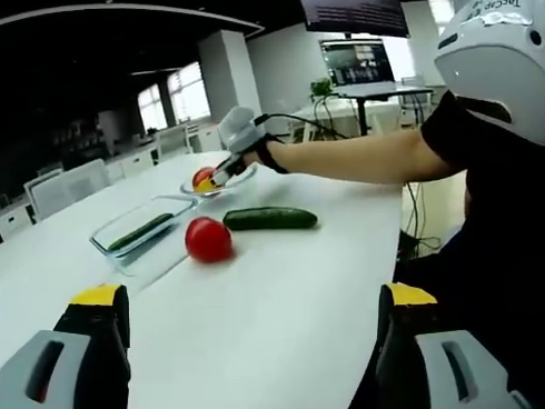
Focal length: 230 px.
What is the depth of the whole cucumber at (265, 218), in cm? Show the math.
True size ≈ 15.5 cm
Endpoints: (222, 219), (317, 217)
Size in pixels = √((317 - 222)² + (219 - 217)²) = 95 px
Distance = focal length · true size / size in pixels = 230 · 15.5 / 95 = 37.5 cm
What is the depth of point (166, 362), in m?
0.157
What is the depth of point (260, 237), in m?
0.354
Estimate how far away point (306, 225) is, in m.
0.339
